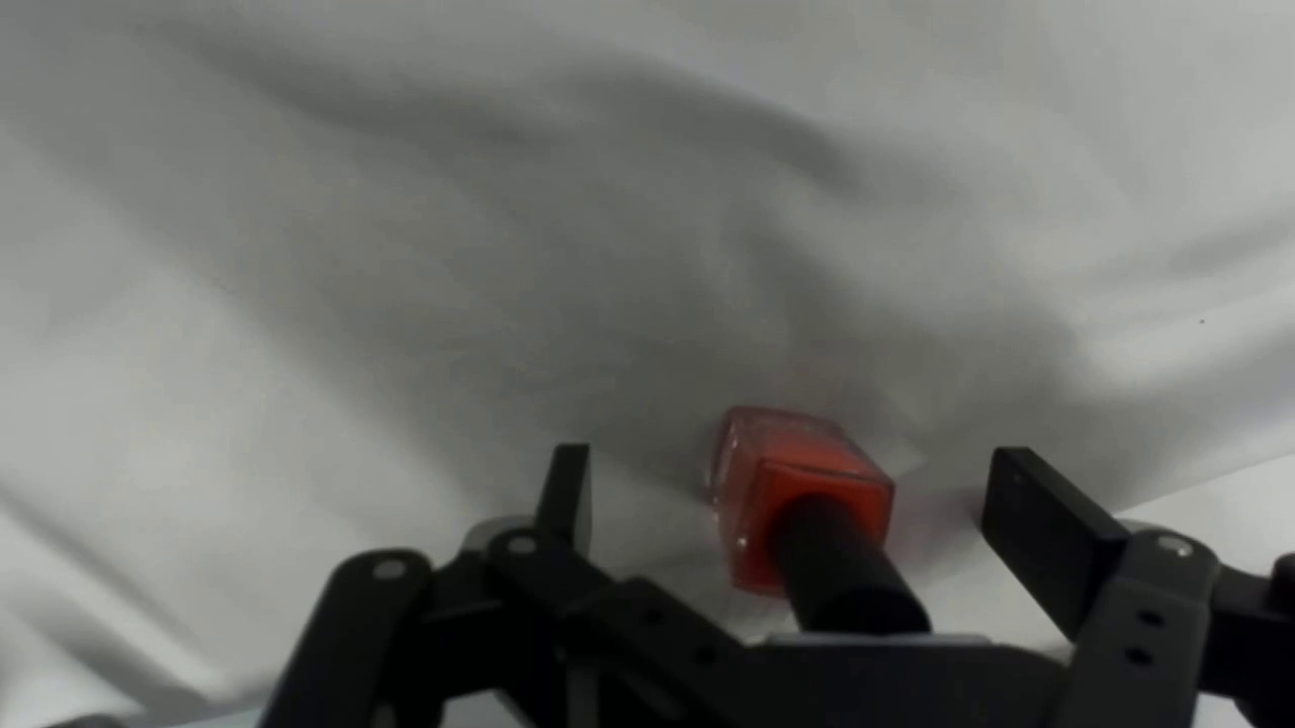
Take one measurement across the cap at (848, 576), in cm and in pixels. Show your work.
True size ≈ 1.8 cm
Edge pixels: (794, 614), (883, 552)
Size in pixels = √((883 - 794)² + (614 - 552)²) = 108 px
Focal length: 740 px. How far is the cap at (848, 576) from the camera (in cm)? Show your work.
Depth = focal length · true size / size in pixels = 740 · 1.8 / 108 = 12.3 cm
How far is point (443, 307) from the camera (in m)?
0.170
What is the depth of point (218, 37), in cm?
15.7
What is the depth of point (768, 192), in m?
0.164
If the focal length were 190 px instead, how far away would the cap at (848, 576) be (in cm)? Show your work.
Depth = focal length · true size / size in pixels = 190 · 1.8 / 108 = 3.2 cm
